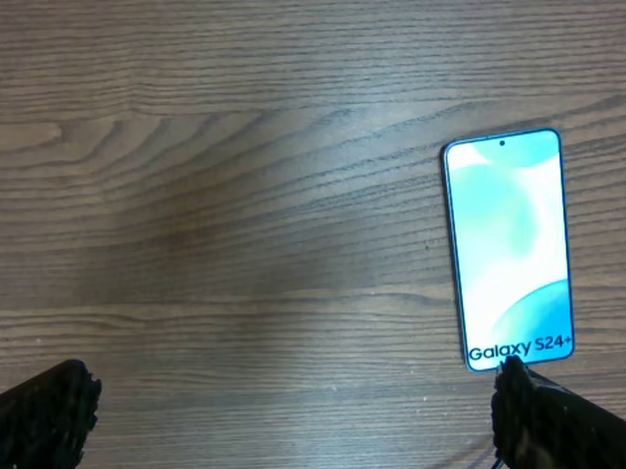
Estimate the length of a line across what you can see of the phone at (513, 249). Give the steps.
Real size ≈ 7.6 cm
Endpoints: (453, 255), (566, 244)
Apparent size = √((566 - 453)² + (255 - 244)²) = 114 px
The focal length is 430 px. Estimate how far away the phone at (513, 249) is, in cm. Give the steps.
Depth = focal length · real size / apparent size = 430 · 7.6 / 114 = 28.7 cm
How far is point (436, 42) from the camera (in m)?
0.268
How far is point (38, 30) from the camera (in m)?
0.263
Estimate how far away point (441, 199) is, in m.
0.282
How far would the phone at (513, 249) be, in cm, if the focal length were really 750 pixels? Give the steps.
Depth = focal length · real size / apparent size = 750 · 7.6 / 114 = 50.0 cm
